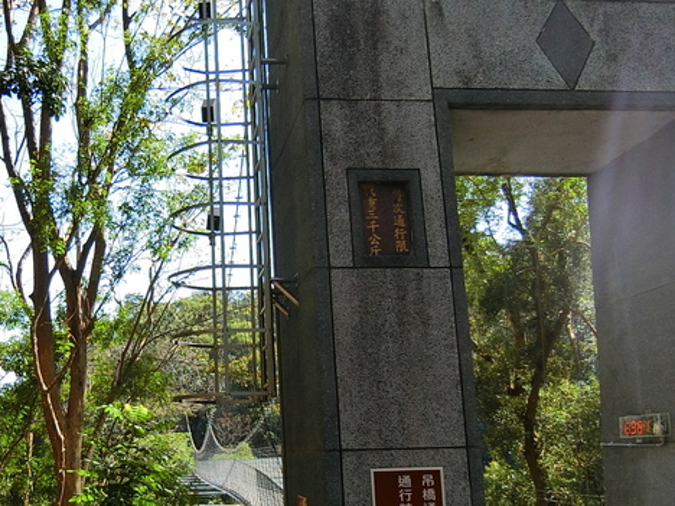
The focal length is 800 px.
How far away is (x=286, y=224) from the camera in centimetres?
549

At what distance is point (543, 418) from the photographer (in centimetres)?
1528

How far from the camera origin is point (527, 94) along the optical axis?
17.6 ft

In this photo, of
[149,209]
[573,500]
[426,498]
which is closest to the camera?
[426,498]

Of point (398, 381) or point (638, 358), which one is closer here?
point (398, 381)

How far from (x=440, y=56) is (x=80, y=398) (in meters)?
5.44

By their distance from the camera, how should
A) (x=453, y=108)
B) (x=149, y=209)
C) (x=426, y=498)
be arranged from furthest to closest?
(x=149, y=209), (x=453, y=108), (x=426, y=498)

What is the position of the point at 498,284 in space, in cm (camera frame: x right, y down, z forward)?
(287, 64, 1526)

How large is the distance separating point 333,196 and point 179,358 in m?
8.57

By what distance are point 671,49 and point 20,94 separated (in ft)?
16.7

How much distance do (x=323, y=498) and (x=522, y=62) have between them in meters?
2.97

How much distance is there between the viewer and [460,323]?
4.77 m

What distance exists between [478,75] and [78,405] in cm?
554

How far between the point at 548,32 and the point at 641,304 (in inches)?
81.3

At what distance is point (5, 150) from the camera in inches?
295

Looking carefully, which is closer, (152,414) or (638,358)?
(638,358)

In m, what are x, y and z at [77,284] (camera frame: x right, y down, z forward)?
(-2.88, 0.34, 8.57)

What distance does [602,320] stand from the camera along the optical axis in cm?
673

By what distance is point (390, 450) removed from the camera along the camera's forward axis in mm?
4446

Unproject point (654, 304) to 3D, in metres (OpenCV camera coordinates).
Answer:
(2.19, 0.40, 6.01)

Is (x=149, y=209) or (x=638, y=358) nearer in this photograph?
(x=638, y=358)

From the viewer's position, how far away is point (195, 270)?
576 centimetres

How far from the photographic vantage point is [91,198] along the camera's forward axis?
7584 millimetres
